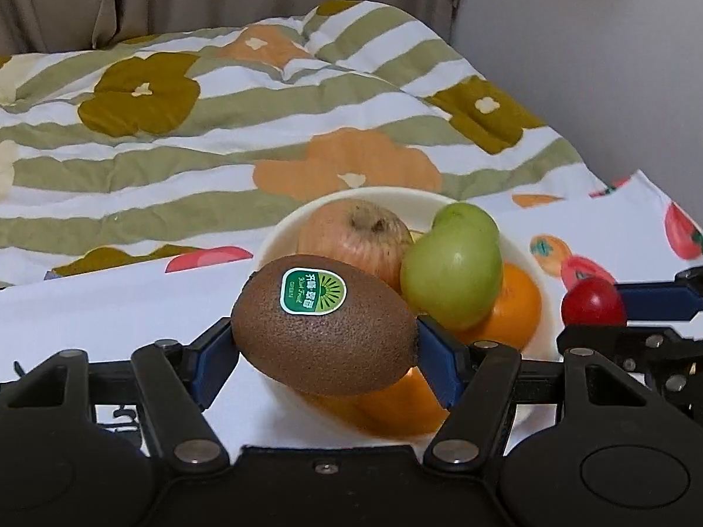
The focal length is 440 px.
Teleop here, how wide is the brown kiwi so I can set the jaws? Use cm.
My estimate is 6.2 cm.

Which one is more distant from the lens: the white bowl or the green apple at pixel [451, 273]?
The white bowl is the farther one.

